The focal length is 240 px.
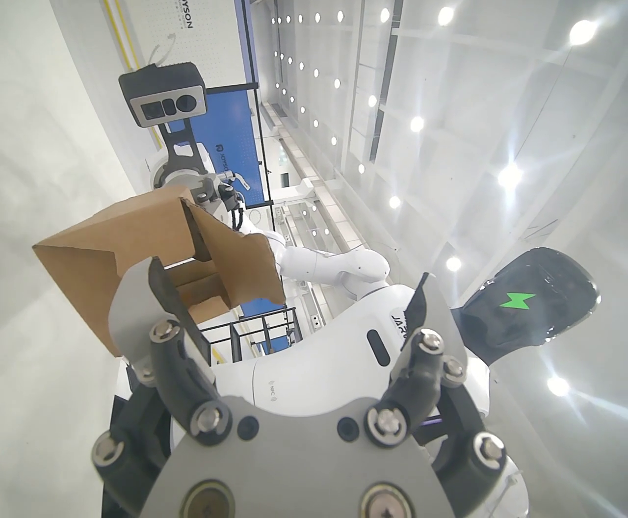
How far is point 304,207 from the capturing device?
23.252ft

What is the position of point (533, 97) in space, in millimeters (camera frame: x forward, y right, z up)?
(2598, 2883, 2049)

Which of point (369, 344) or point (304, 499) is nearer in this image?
point (304, 499)

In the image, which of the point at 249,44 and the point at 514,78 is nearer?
the point at 249,44

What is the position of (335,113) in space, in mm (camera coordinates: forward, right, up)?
(5924, 919, 3861)

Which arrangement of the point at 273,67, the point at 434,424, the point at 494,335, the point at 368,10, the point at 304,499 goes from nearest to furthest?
the point at 304,499 → the point at 434,424 → the point at 494,335 → the point at 368,10 → the point at 273,67

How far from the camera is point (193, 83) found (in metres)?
0.194

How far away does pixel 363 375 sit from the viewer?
414mm

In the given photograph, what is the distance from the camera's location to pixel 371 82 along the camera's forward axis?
15.321 feet

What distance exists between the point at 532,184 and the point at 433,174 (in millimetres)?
1507

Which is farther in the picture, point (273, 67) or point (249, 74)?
point (273, 67)

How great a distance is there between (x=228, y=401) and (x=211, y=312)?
0.351ft

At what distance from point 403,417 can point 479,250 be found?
15.425 ft

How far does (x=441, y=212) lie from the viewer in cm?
418.9

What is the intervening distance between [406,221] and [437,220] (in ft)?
2.508

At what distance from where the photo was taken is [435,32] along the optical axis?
332.3 cm

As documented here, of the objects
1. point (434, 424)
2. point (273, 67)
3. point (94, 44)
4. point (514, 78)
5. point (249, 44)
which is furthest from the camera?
point (273, 67)

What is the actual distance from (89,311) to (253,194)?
3.380 metres

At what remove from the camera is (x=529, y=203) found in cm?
298.3

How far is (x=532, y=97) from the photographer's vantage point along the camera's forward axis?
8.574 feet

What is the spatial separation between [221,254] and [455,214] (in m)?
4.766

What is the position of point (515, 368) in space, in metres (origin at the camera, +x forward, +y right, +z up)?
(3.164, 3.099, -1.504)

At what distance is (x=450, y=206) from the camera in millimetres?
3997
